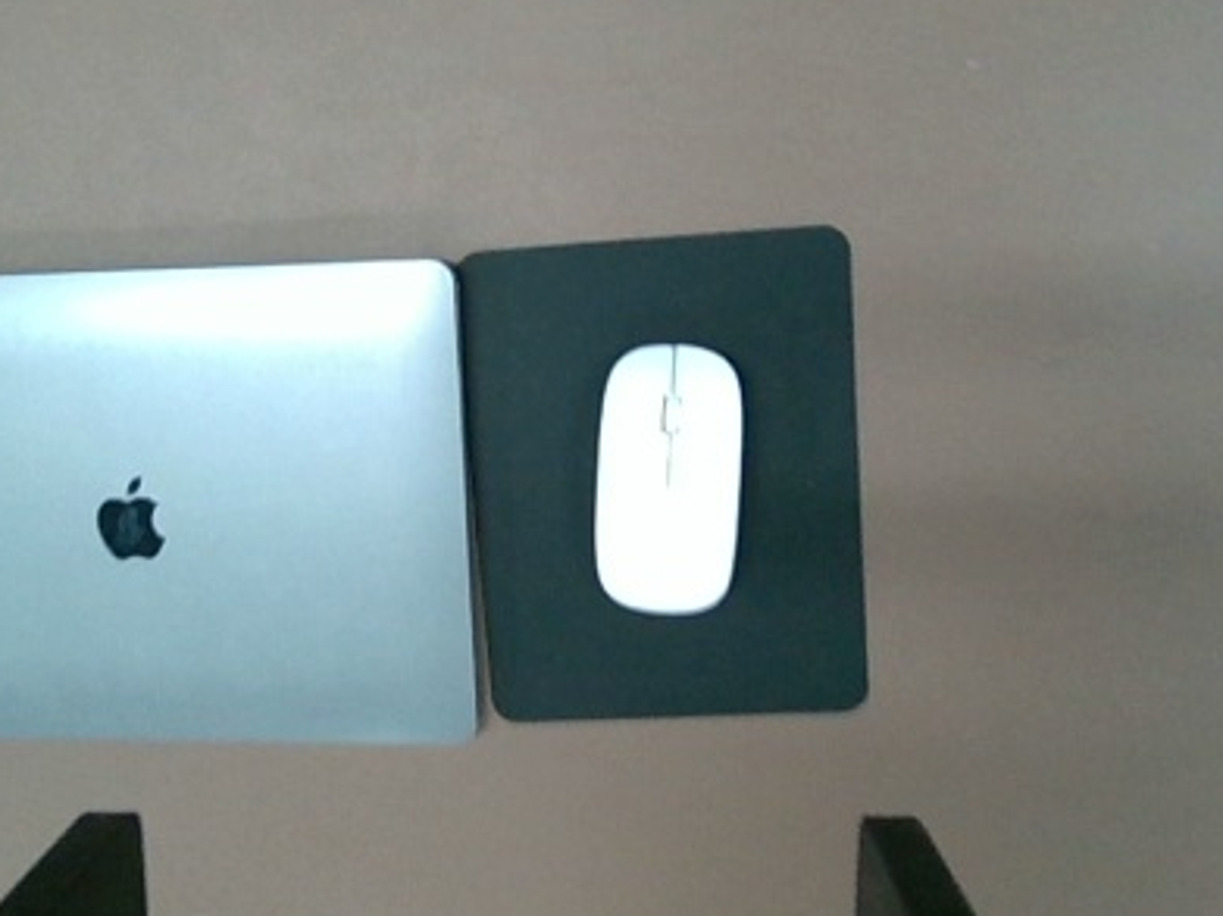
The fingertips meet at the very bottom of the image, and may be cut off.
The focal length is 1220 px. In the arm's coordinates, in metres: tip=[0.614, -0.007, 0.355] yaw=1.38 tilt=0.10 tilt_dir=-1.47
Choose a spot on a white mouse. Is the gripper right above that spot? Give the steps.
White mouse: at (667, 483)
Going straight down, the gripper lands at: (630, 475)
Error right in the image ≈ 0.015 m
Error up in the image ≈ -0.003 m
Image right, in the arm's axes = (cos(yaw), sin(yaw)) = (cos(1.38), sin(1.38)) = (0.190, 0.982)
Image up, in the arm's axes = (-sin(yaw), cos(yaw)) = (-0.982, 0.190)
Move = error right * image right + error up * image up = 0.015 * (0.190, 0.982) + (-0.003) * (-0.982, 0.190) = (0.006, 0.014) m
Goal = tip + move = (0.614, -0.007) + (0.006, 0.014) = (0.620, 0.007) m
Length of the move = sqrt(0.006^2 + 0.014^2) = 0.015 m
Lined up (within 0.02 m)? 0.015 < 0.02, so yes
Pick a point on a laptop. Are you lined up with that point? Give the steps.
Laptop: at (123, 501)
Going straight down, the gripper lands at: (630, 475)
Error right in the image ≈ -0.222 m
Error up in the image ≈ -0.013 m
Image right, in the arm's axes = (cos(yaw), sin(yaw)) = (cos(1.38), sin(1.38)) = (0.190, 0.982)
Image up, in the arm's axes = (-sin(yaw), cos(yaw)) = (-0.982, 0.190)
Move = error right * image right + error up * image up = -0.222 * (0.190, 0.982) + (-0.013) * (-0.982, 0.190) = (-0.029, -0.220) m
Goal = tip + move = (0.614, -0.007) + (-0.029, -0.220) = (0.585, -0.227) m
Length of the move = sqrt((-0.029)^2 + (-0.220)^2) = 0.222 m
Lined up (within 0.02 m)? 0.222 >= 0.02, so no
